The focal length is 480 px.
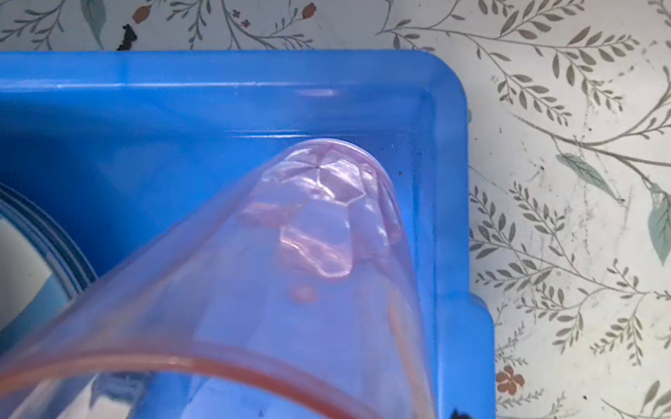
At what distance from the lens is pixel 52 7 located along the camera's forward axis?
0.891 ft

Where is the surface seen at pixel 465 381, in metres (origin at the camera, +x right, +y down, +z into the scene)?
(0.042, 0.052, 0.151)

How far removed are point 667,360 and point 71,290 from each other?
285 mm

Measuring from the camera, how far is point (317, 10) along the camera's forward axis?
0.825ft

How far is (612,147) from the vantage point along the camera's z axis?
0.753 feet

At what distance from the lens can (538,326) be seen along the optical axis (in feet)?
0.785

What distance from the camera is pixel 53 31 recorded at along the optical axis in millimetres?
272

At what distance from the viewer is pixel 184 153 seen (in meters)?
0.258

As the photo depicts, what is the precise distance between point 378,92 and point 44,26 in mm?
203

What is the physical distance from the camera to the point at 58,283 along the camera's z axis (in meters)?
0.224

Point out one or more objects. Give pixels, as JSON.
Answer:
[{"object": "pink tumbler", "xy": [239, 345]}]

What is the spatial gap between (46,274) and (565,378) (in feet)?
0.793

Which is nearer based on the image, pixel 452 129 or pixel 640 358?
pixel 452 129

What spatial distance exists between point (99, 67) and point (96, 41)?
12.2cm

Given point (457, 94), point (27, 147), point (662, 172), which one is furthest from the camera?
point (27, 147)

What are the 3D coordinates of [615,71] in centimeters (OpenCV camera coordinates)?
(15.1, -7.0, 22.8)

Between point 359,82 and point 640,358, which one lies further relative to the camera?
point 640,358

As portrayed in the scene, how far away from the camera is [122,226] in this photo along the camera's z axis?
0.867 ft
